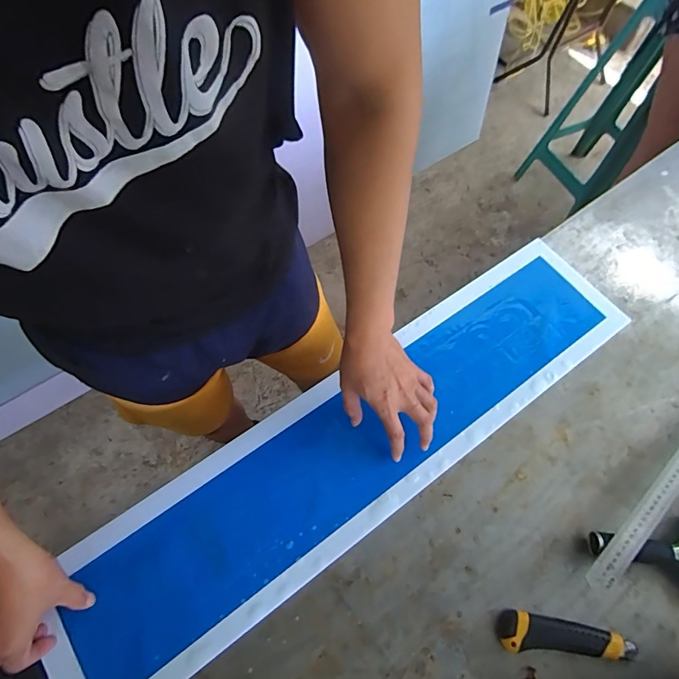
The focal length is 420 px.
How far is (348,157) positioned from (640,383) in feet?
1.814

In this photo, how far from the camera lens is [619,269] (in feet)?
2.382

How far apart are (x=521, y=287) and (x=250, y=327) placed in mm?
439

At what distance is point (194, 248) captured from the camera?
1.117 ft

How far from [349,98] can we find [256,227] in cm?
13.8

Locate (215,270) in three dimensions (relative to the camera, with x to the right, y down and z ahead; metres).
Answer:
(-0.114, -0.061, 0.391)

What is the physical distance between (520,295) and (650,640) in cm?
48.0

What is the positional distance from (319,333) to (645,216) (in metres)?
0.621

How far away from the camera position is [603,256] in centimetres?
73.4

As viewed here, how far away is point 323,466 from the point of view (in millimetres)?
544

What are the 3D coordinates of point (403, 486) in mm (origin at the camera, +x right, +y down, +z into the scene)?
(84, 194, 537)

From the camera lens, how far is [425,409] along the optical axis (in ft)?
1.702

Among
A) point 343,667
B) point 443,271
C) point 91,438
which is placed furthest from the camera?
point 443,271

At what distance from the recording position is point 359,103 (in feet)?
1.131

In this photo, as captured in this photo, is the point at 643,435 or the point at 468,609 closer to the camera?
the point at 468,609

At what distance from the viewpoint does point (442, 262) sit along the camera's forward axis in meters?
1.625

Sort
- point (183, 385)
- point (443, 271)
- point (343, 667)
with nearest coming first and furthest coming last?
point (343, 667)
point (183, 385)
point (443, 271)

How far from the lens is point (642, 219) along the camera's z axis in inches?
30.21

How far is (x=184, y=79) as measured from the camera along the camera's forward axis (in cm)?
22.5

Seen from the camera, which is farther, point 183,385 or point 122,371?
point 183,385

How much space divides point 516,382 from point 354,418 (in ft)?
0.835

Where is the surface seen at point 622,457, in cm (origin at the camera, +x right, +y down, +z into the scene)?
(39.0, 16.5, 57.2)

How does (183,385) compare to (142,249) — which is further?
(183,385)
